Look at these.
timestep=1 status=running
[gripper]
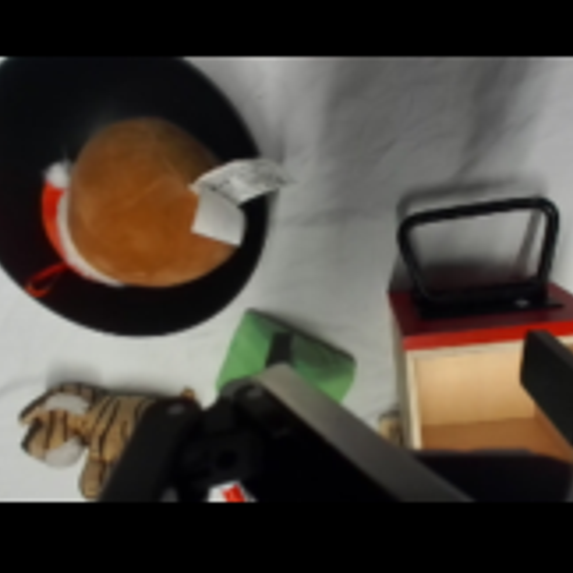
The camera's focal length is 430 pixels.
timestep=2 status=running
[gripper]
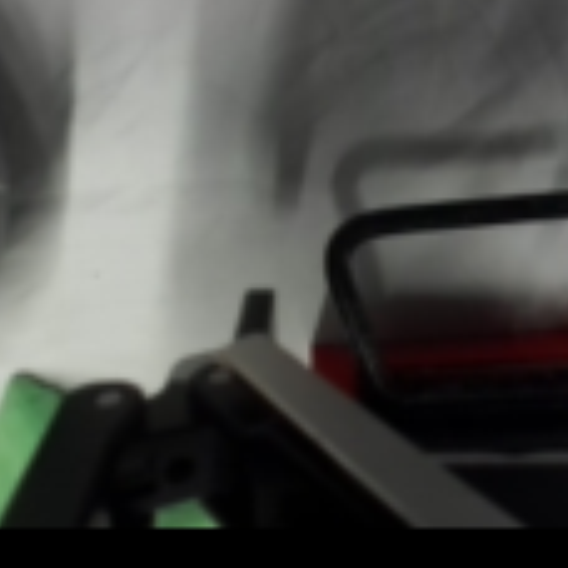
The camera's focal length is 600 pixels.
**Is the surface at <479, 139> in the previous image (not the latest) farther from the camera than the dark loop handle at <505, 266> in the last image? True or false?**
true

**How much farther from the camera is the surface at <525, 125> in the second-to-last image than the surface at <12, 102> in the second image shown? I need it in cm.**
8.9 cm

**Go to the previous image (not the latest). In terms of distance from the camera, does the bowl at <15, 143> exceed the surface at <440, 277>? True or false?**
false

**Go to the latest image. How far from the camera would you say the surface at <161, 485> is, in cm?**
roughly 10.5 cm

